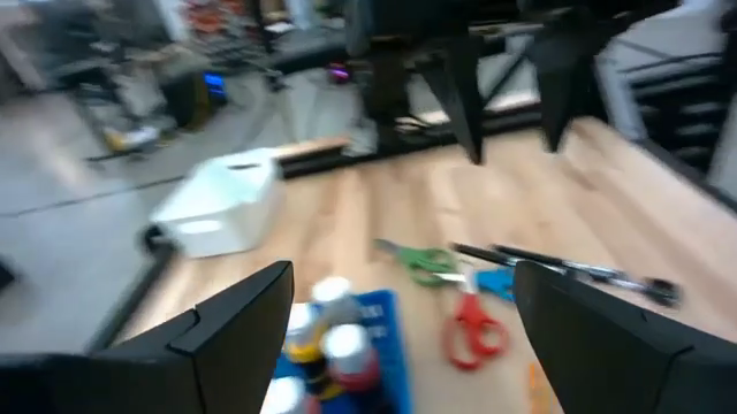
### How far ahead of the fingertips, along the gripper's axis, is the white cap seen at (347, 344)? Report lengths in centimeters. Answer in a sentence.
Projected onto the approach axis, the distance from the fingertips to the white cap seen at (347, 344) comes to 11.2 centimeters.

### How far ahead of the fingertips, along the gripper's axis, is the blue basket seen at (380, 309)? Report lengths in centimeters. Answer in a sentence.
Projected onto the approach axis, the distance from the fingertips to the blue basket seen at (380, 309) comes to 20.0 centimeters.

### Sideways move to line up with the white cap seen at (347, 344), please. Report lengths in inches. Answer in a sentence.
The left/right gap between the gripper fingers and the white cap seen at (347, 344) measures 1.1 inches to the left.

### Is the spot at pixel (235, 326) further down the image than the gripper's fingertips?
Yes.

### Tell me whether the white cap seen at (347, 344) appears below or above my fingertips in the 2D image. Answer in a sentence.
The white cap seen at (347, 344) appears below the fingertips in the 2D image.

